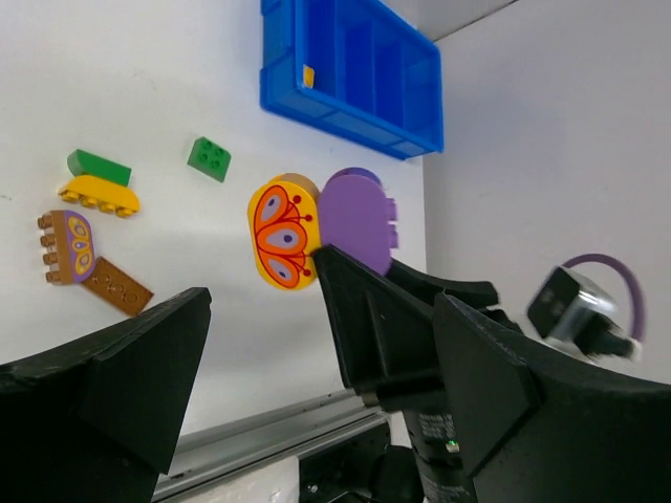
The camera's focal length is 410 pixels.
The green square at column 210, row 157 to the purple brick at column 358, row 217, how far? 304 mm.
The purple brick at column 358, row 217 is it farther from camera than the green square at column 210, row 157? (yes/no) No.
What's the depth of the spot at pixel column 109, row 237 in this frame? 400 mm.
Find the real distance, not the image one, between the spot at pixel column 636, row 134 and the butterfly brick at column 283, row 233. 645 mm.
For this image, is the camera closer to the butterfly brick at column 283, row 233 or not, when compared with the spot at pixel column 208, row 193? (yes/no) Yes.
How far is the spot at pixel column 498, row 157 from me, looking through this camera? 769 mm.
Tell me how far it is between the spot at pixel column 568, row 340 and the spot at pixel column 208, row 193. 394 mm.
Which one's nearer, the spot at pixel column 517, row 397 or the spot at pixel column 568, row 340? The spot at pixel column 517, row 397.
